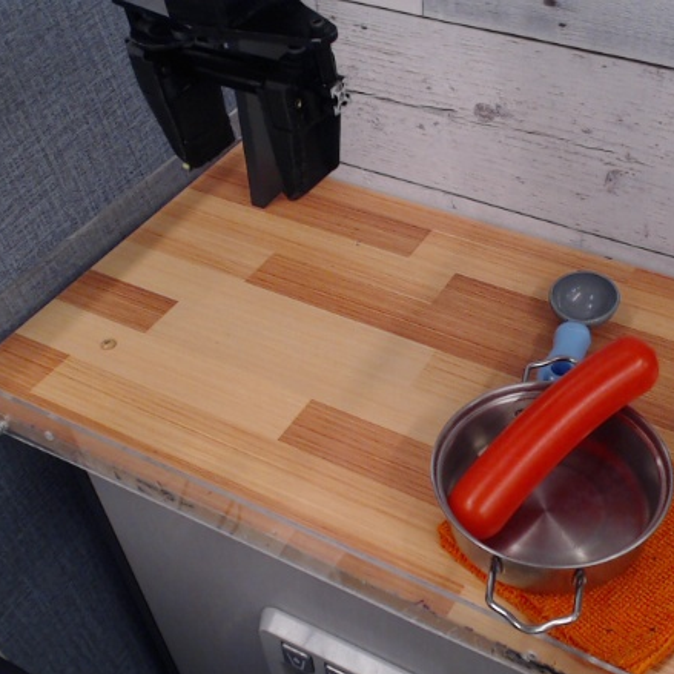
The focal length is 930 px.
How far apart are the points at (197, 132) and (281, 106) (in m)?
0.070
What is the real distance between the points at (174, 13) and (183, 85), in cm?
4.0
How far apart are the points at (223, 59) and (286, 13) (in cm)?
3.4
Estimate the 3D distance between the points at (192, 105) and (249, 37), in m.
0.064
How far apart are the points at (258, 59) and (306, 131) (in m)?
0.034
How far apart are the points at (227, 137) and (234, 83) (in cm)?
5.1
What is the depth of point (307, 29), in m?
0.311
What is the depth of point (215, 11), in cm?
31.4
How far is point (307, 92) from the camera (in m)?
0.324
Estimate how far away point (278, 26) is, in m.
0.315
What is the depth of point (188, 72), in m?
0.354
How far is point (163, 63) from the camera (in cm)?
35.1
